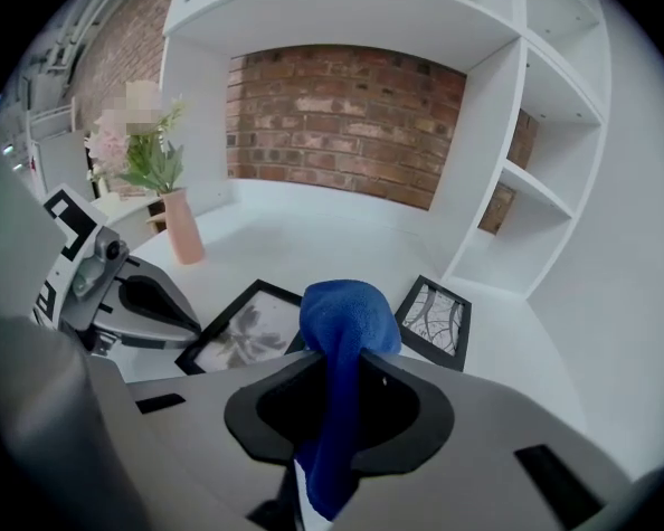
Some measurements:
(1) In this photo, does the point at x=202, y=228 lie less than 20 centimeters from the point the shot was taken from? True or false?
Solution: False.
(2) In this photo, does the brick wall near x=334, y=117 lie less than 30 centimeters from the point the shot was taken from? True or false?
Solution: False.
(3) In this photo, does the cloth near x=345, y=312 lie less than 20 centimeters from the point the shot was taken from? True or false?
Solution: True.
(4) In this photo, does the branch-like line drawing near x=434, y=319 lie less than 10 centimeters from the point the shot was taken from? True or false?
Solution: False.
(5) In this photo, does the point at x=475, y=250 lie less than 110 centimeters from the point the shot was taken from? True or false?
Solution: True.
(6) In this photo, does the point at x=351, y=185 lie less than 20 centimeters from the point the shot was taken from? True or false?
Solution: False.
